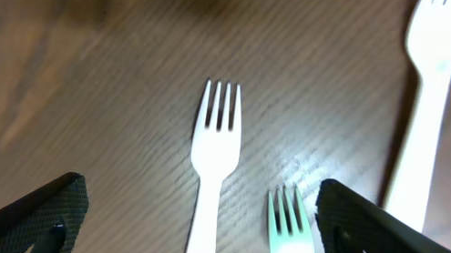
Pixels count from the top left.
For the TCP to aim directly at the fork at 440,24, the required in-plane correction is 11.6 cm right and 4.2 cm up.
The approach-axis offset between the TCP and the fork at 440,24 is 7.1 cm.
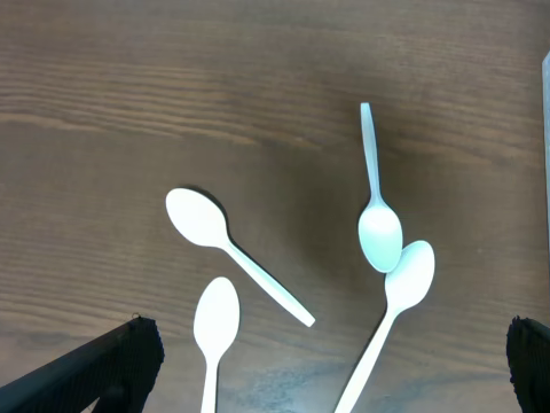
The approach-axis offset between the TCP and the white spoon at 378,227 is 20.8 cm.
